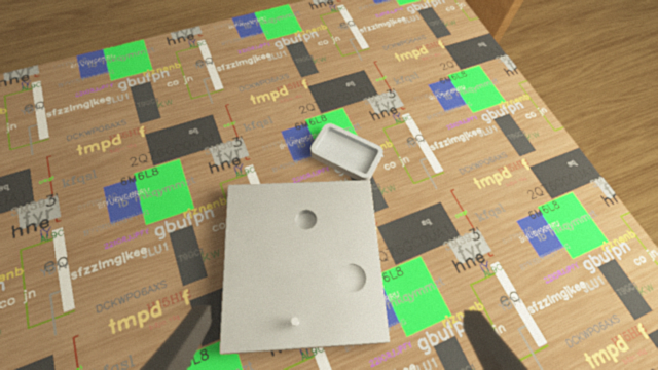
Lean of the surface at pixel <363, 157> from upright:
90°
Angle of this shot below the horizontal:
64°
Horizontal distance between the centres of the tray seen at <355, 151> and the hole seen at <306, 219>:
9.7 centimetres
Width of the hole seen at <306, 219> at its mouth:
2.2 centimetres
